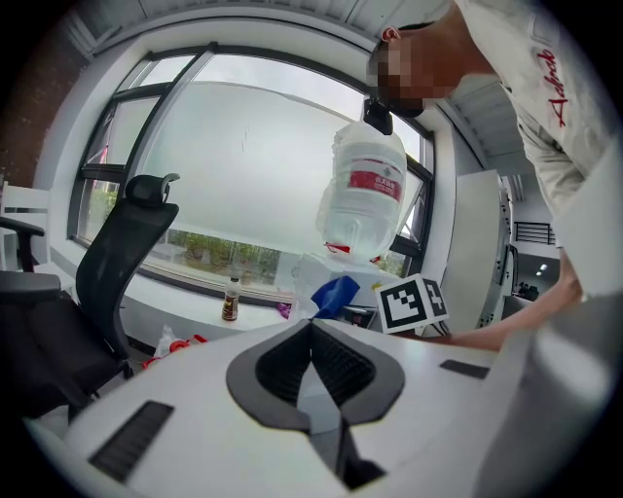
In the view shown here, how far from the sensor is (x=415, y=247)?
124.6 centimetres

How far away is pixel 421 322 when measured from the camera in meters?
0.134

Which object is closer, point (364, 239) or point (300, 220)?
point (364, 239)

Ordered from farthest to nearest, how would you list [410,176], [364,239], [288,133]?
[410,176] > [288,133] > [364,239]

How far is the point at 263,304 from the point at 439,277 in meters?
1.471

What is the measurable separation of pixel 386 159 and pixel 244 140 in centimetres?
97.5

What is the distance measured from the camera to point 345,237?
1.349ft

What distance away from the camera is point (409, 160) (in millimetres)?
1147

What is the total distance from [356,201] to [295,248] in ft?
2.261

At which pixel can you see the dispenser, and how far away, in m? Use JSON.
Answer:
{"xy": [336, 273], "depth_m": 0.324}

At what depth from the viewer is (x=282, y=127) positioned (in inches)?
35.22

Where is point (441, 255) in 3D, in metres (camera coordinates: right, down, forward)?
(1.174, 0.067, 1.077)

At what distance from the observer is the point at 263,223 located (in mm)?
951

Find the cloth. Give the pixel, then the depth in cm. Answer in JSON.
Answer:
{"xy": [336, 293], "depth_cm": 26.7}

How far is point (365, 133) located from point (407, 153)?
1.380m

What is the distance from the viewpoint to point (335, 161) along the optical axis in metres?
0.448

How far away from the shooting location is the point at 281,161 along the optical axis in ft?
3.051

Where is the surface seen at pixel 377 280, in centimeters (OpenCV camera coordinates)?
(16.8, 8.4, 35.4)

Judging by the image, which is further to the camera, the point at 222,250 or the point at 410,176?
the point at 410,176
